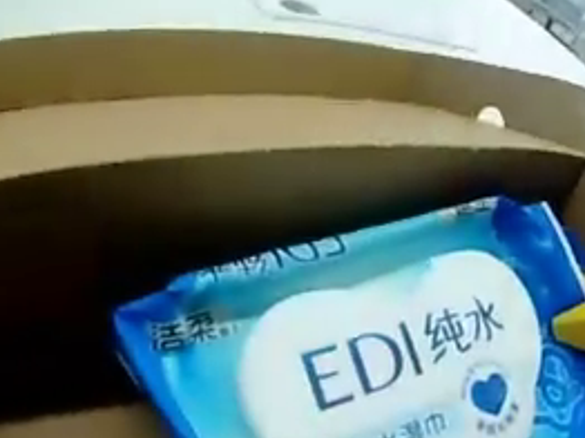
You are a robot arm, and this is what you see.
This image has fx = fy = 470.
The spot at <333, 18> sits 455 millimetres from the camera.
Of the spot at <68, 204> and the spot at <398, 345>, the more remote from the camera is the spot at <398, 345>.
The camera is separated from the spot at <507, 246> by 172 millimetres.
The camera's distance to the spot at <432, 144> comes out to 154 millimetres.
